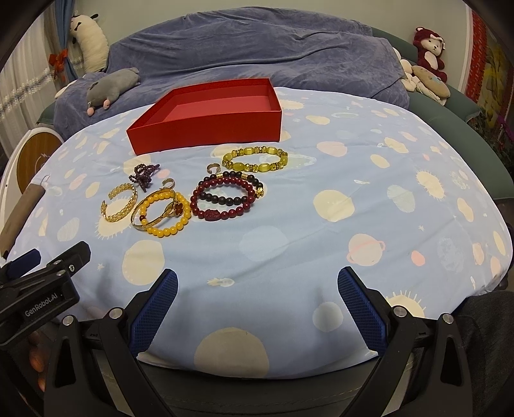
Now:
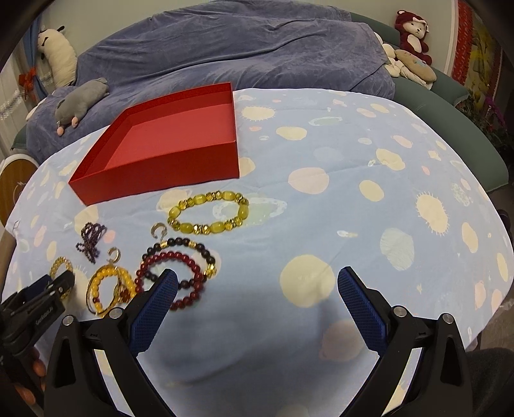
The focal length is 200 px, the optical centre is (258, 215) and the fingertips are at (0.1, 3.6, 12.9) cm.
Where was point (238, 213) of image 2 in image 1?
[280, 160]
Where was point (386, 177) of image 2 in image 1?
[392, 155]
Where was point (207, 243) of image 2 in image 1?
[256, 176]
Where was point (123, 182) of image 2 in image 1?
[178, 136]
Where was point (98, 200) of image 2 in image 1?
[151, 151]
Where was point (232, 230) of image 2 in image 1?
[275, 170]
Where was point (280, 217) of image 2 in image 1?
[312, 166]
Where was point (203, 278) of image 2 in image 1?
[254, 195]
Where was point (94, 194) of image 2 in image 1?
[147, 145]
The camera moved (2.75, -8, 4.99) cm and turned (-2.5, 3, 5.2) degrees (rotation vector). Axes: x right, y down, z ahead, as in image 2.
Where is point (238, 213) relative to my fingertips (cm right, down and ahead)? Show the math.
Match in image 1: (280, 160)
Lens distortion: small
Corrected for the turn = (280, 160) rotated by (2.5, -3, -5.2) degrees = (264, 149)
Shift in y = 149 - 213 = -64 px
Pixels from centre = 149 - 215 = -66 px
Depth = (focal length * move down - pixels from centre * move ahead) / shift = (200 * (-8) - (-66) * 4.99) / (-64) = (-1600 - (-329.34)) / (-64) = -1270.66 / (-64) = 19.9 cm
Right of the camera = (x - centre x) * depth / focal length = (238 - 258) * 19.9 / 200 = -2.0 cm
Down from the camera = (y - centre y) * depth / focal length = (213 - 215) * 19.9 / 200 = -0.2 cm
From the fingertips = (right, down, depth) - fingertips = (-2.0, -0.2, 19.9) - (0.1, 3.6, 12.9) = (-2.1, -3.8, 7.0) cm
Between the fingers? no
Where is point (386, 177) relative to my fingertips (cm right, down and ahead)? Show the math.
Match in image 1: (392, 155)
Lens distortion: too large to triangulate
Depth: about 22.2 cm
Right of the camera: about 17.1 cm
Down from the camera: about -5.1 cm
From the fingertips = (right, down, depth) - fingertips = (17.1, -5.1, 22.2) - (0.1, 3.6, 12.9) = (17.0, -8.7, 9.3) cm
Between the fingers? no
